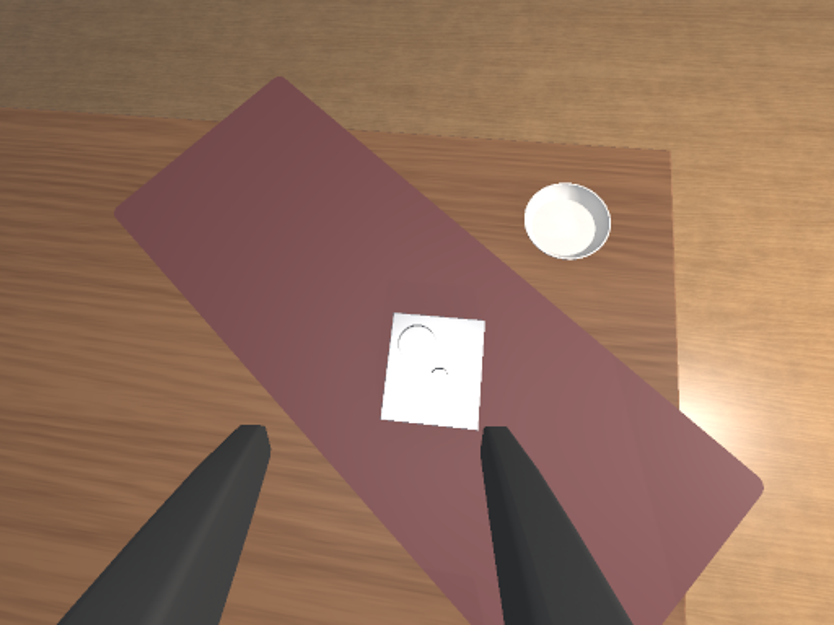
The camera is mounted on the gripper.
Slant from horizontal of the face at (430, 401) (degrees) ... 0 deg
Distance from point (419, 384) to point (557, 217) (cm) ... 18.7cm
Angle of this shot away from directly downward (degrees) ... 16 deg
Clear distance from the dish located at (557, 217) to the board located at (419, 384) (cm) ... 7.6cm
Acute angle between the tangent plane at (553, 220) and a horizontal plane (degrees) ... 0 deg
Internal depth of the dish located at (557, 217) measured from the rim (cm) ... 1.2cm
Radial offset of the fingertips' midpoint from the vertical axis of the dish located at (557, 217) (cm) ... 20.6cm
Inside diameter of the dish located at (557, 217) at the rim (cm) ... 6.7cm
